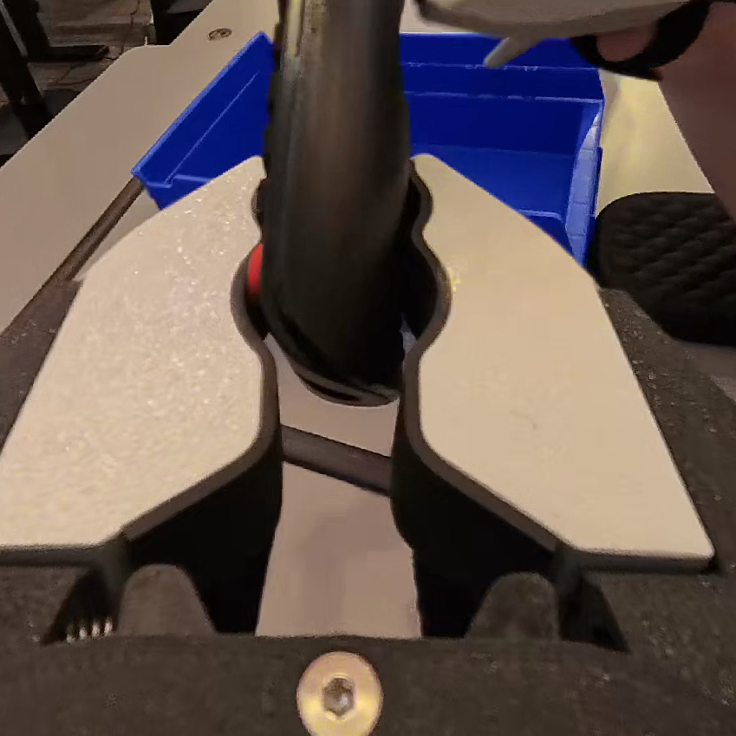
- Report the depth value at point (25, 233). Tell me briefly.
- About 587 millimeters.
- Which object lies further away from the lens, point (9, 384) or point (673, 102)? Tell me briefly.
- It's point (673, 102).
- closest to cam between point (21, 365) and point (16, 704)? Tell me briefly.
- Point (16, 704) is nearer.
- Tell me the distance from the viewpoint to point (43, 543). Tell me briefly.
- I'd estimate 67 millimeters.
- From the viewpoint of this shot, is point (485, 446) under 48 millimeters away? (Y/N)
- N.
